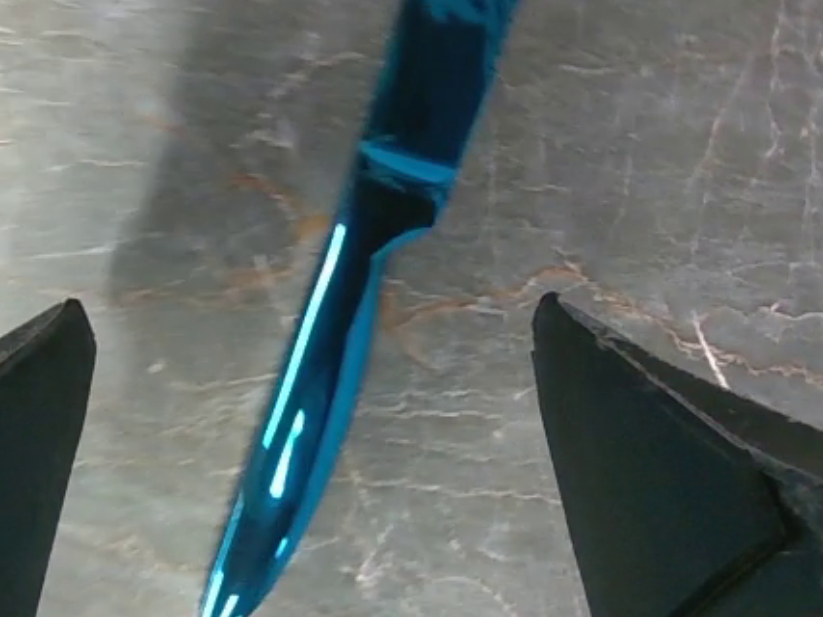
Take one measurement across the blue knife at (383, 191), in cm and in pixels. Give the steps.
Actual span ~ 1.9 cm
Edge pixels: (347, 179), (442, 211)
Span in the image = sqrt((442 - 347)**2 + (211 - 179)**2) = 100 px
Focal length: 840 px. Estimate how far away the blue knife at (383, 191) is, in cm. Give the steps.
Depth = focal length * actual span / span in the image = 840 * 1.9 / 100 = 16.0 cm
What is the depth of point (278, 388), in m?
0.170
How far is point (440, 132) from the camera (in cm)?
15.4
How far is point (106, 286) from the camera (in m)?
0.162
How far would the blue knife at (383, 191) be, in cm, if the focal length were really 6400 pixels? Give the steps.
Depth = focal length * actual span / span in the image = 6400 * 1.9 / 100 = 121.6 cm
